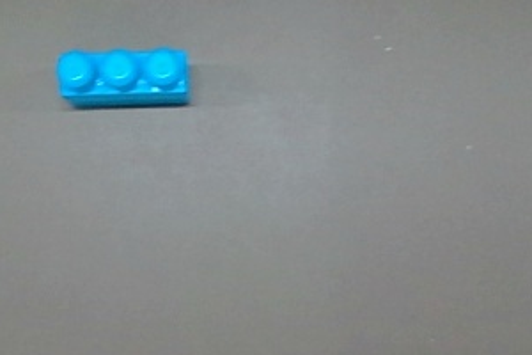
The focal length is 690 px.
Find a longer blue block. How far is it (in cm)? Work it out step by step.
Pixel: (96, 78)
Edge pixels: (59, 80), (187, 76)
Span in pixels = √((187 - 59)² + (80 - 76)²) = 128 px
Actual span ≈ 9.2 cm
Distance = focal length × actual span / span in pixels = 690 × 9.2 / 128 = 49.6 cm
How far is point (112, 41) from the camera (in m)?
0.543
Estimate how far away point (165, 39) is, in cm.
54.3
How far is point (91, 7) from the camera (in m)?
0.541
